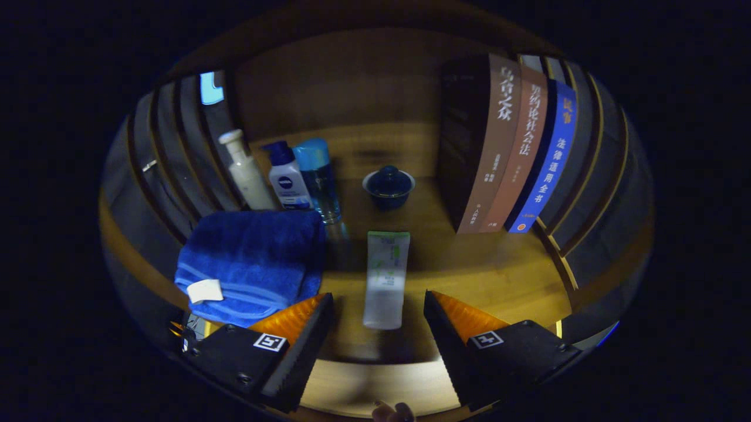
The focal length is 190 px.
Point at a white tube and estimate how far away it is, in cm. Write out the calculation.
Location: (386, 278)
Opposite edges: (366, 279), (405, 281)
Span in pixels = sqrt((405 - 366)^2 + (281 - 279)^2) = 39 px
Actual span ≈ 4.3 cm
Depth = focal length * actual span / span in pixels = 190 * 4.3 / 39 = 20.9 cm
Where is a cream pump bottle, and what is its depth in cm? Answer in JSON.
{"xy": [246, 173], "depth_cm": 21.5}
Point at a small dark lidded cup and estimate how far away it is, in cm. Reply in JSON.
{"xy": [388, 186], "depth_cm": 25.9}
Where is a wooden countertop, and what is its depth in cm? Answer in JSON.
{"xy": [499, 275], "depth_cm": 19.2}
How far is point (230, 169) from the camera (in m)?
0.204
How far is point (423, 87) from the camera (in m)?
0.228
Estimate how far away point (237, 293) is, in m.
0.137
